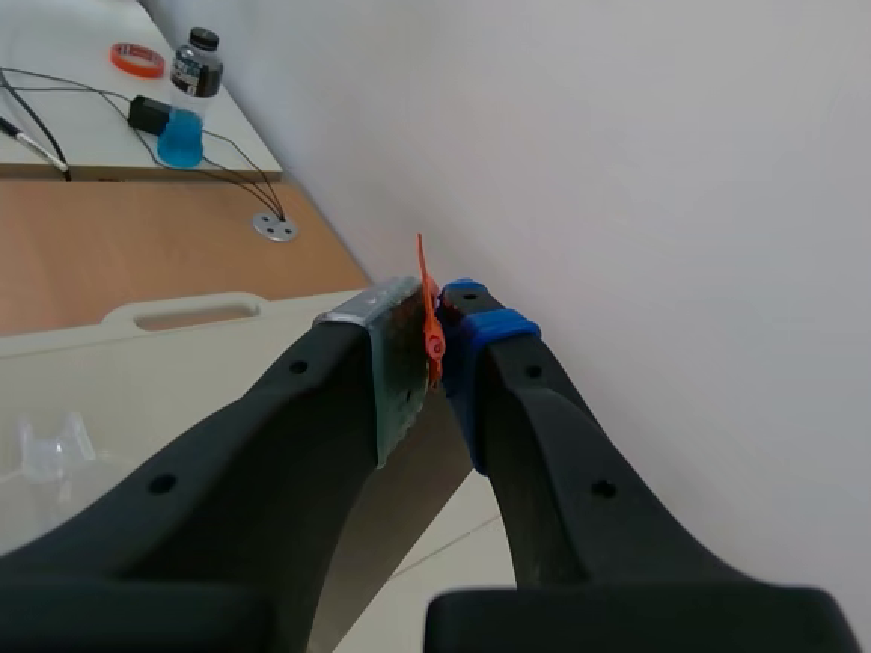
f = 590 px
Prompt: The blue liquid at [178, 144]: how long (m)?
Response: ~0.091 metres

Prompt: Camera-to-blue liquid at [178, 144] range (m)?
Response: ~0.953 metres

